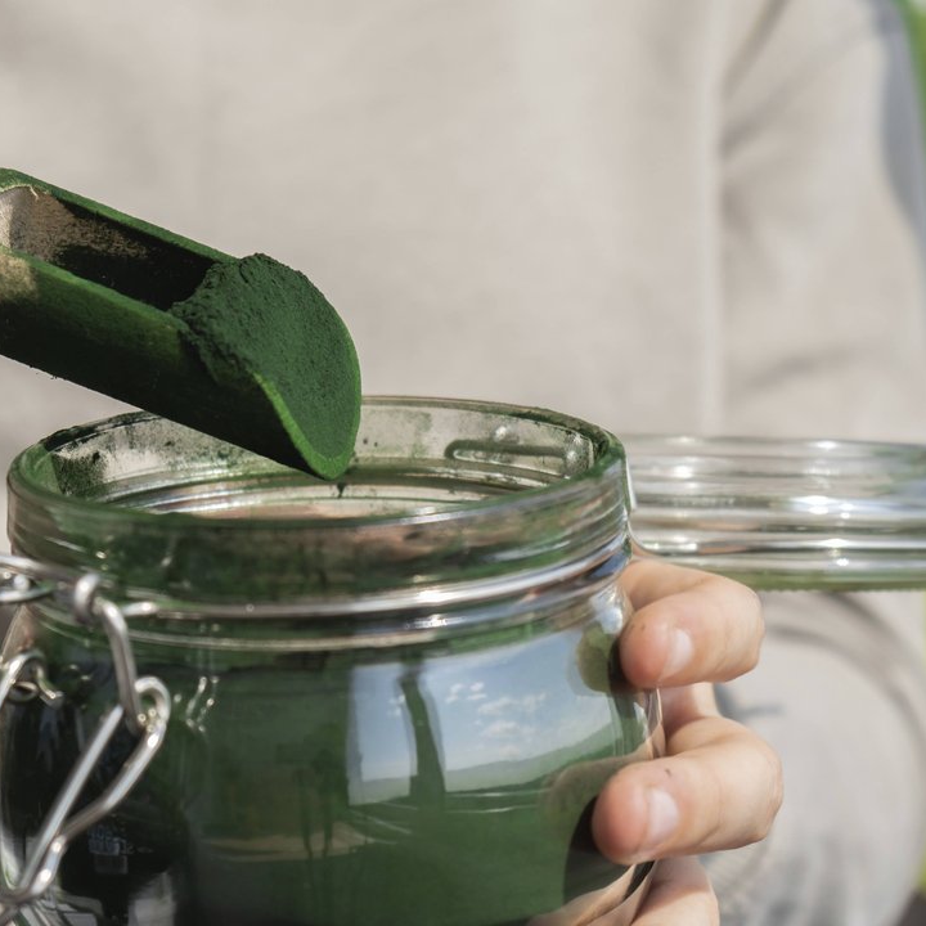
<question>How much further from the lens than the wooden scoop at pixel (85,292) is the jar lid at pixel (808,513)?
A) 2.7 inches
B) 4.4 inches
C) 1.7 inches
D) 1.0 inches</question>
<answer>A</answer>
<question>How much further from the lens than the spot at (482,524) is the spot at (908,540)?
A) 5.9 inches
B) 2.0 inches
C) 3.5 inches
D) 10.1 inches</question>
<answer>C</answer>
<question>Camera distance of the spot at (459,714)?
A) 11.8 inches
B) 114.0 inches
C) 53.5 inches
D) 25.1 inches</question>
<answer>A</answer>
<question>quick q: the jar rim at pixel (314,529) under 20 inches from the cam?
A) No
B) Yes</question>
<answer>B</answer>
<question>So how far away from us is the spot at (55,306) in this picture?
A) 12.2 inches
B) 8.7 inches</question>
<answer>A</answer>
